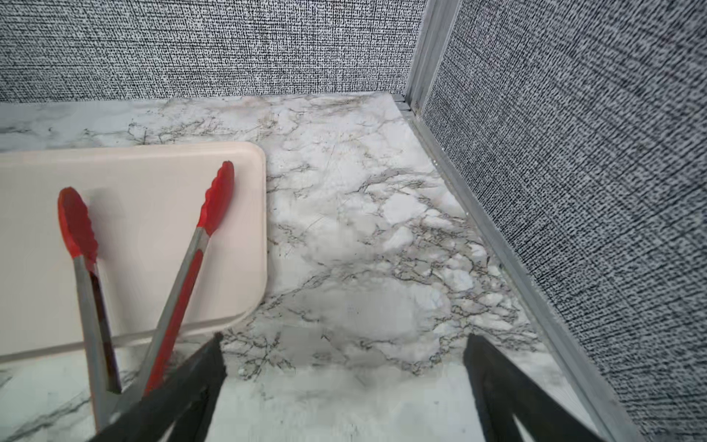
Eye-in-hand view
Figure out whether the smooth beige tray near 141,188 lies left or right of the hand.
Left.
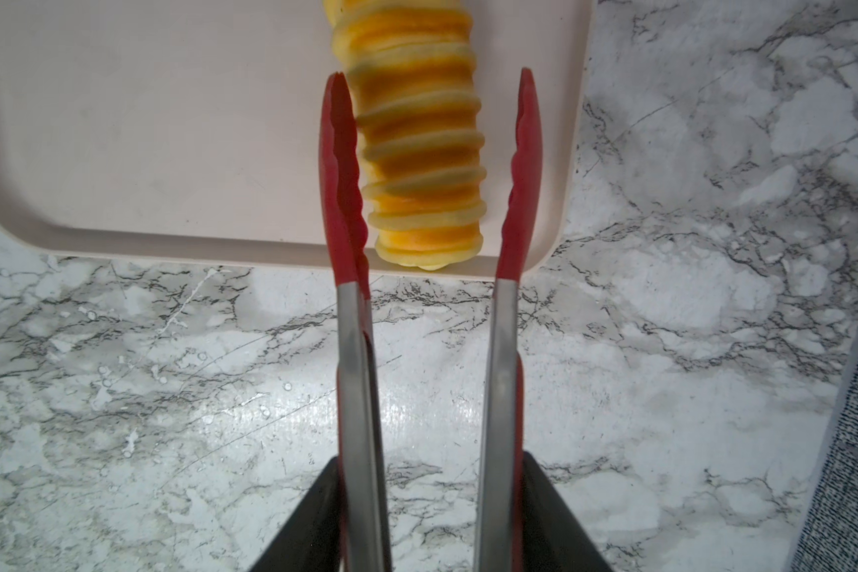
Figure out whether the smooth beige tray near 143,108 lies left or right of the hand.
Left.
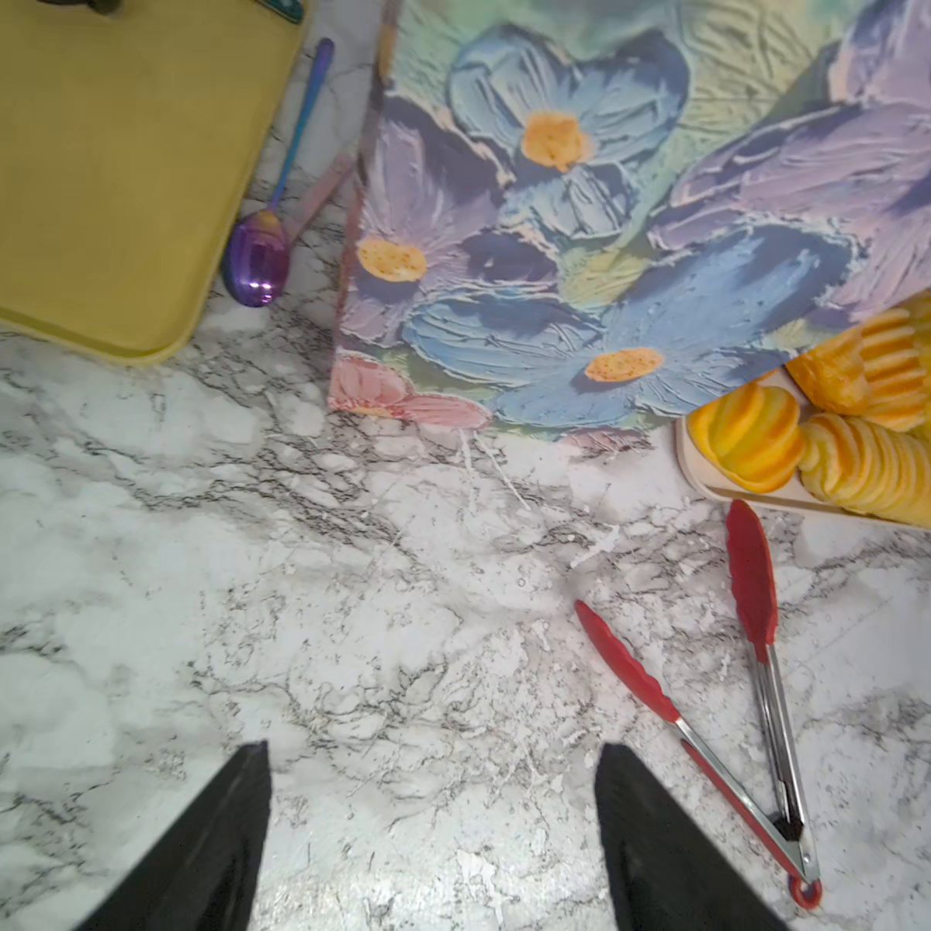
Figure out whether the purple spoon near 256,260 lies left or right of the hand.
Left.
